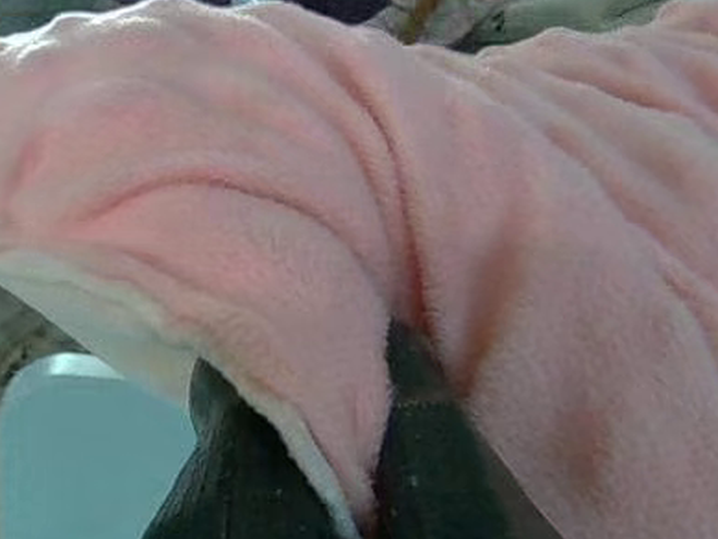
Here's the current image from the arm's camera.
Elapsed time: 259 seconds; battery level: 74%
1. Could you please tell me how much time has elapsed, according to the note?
The elapsed time is 259 seconds.
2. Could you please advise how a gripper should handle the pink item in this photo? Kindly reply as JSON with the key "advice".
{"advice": "Pinch a fold of it gently but securely, then lift it slowly so that it doesn't snag or slip."}
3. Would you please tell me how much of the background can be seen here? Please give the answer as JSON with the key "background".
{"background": "Most of it is hidden; only small parts show around the edges of the view."}
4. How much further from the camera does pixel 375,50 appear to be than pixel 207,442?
5.4 centimetres.
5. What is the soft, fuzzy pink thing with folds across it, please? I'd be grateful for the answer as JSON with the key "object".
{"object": "a piece of plush cloth, such as a towel or blanket"}
